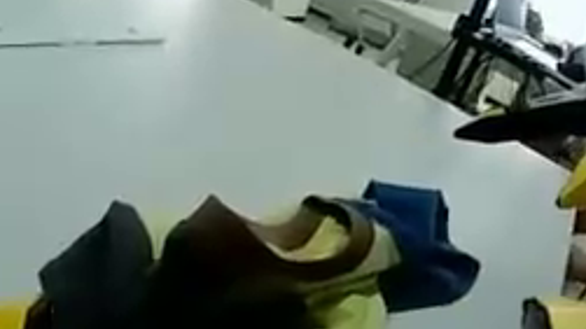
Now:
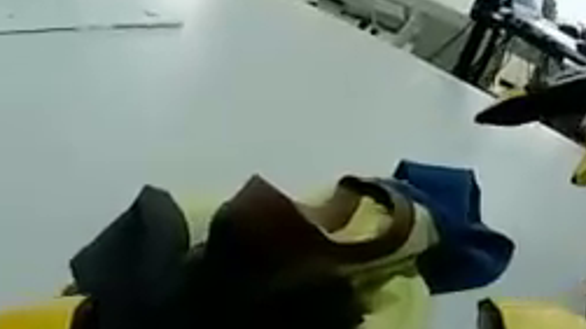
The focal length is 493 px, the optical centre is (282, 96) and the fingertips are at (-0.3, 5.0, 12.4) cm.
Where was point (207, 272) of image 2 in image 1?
[164, 286]
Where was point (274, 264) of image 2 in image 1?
[227, 281]
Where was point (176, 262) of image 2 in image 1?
[139, 275]
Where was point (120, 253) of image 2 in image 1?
[87, 265]
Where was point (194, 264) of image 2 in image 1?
[154, 278]
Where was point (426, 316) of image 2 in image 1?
out of view
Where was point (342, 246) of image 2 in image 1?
[296, 264]
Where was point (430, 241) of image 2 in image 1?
[391, 261]
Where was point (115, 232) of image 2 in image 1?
[82, 245]
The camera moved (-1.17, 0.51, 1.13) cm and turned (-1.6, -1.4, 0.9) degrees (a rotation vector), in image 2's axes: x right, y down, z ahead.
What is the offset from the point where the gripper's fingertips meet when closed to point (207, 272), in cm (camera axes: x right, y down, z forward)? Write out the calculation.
Same point in image 1: (164, 286)
Lens distortion: too large to triangulate
Depth by eye: about 19.1 cm
Right of the camera: about -3.1 cm
Down from the camera: about 7.2 cm
From the fingertips = (right, down, depth) - fingertips = (-3.1, 7.2, 19.1) - (-0.3, 5.0, 12.4) = (-2.8, 2.2, 6.7) cm
If I closed now, would that point be between the fingertips? no
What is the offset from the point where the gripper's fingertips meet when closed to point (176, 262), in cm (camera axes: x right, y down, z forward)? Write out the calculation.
Same point in image 1: (139, 275)
Lens distortion: too large to triangulate
Depth by eye: about 20.0 cm
Right of the camera: about -4.6 cm
Down from the camera: about 7.2 cm
From the fingertips = (right, down, depth) - fingertips = (-4.6, 7.2, 20.0) - (-0.3, 5.0, 12.4) = (-4.3, 2.2, 7.6) cm
If I closed now, would that point be between the fingertips? no
